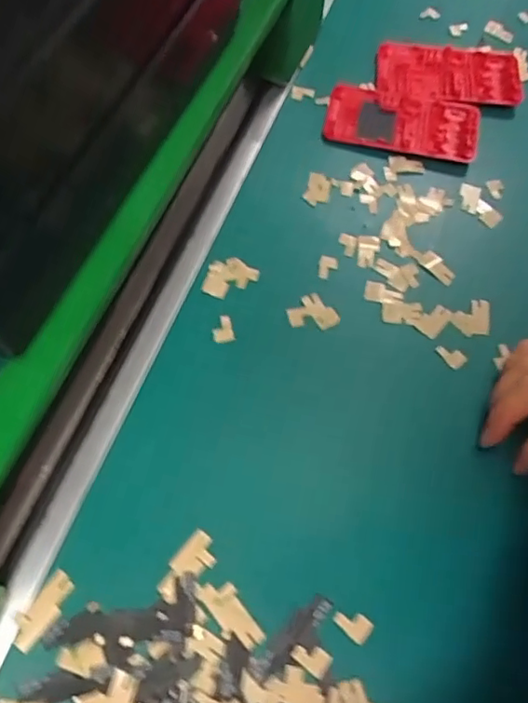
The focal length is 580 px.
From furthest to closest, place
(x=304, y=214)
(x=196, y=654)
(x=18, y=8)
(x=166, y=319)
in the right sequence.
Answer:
1. (x=304, y=214)
2. (x=166, y=319)
3. (x=196, y=654)
4. (x=18, y=8)

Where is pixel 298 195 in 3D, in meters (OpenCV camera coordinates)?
(0.027, -0.121, 0.451)

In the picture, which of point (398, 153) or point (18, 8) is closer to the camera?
point (18, 8)

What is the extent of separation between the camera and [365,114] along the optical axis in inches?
18.21

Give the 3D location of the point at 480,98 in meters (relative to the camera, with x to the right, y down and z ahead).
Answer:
(0.180, -0.210, 0.482)

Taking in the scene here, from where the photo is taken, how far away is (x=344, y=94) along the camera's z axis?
1.561ft

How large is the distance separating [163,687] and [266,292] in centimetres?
24.8

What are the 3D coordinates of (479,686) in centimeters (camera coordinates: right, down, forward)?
(11.8, 18.4, 32.2)

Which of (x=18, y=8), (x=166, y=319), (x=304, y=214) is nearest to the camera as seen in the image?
(x=18, y=8)

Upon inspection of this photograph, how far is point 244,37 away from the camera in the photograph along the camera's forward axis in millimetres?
343

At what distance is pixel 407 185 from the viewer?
1.488ft

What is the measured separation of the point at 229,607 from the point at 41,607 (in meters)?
0.102

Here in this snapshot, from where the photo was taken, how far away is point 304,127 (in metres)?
0.472

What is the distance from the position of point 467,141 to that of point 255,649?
1.279ft

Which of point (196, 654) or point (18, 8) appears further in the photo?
point (196, 654)

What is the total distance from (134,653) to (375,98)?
43.5 cm

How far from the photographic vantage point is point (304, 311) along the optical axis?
0.404 metres

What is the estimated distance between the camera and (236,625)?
32.2 centimetres

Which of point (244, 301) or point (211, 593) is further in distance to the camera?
point (244, 301)

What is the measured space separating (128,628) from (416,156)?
1.273 feet

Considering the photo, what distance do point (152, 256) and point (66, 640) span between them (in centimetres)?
24.7

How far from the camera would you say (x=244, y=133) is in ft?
1.492

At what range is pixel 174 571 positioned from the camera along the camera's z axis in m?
0.332
